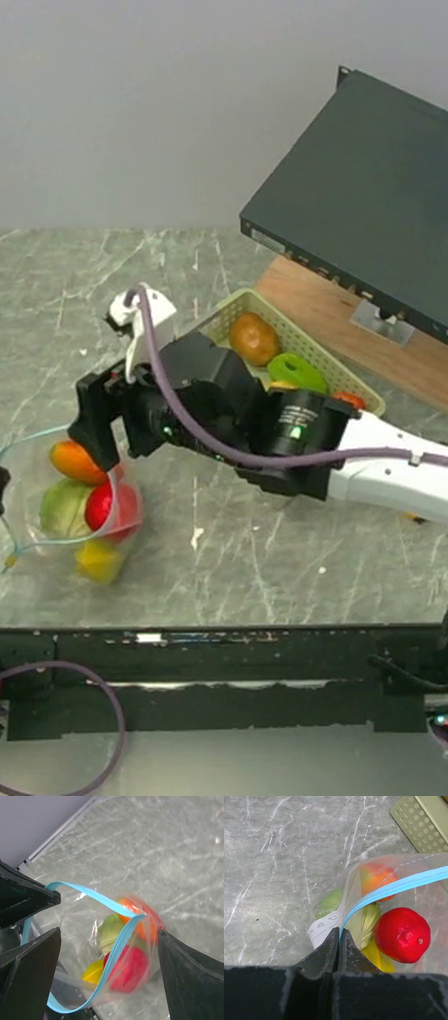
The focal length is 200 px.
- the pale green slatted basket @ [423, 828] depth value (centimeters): 35.1
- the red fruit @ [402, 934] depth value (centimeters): 24.0
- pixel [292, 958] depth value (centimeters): 32.9
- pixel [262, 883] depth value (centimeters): 32.8
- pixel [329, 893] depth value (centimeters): 35.3
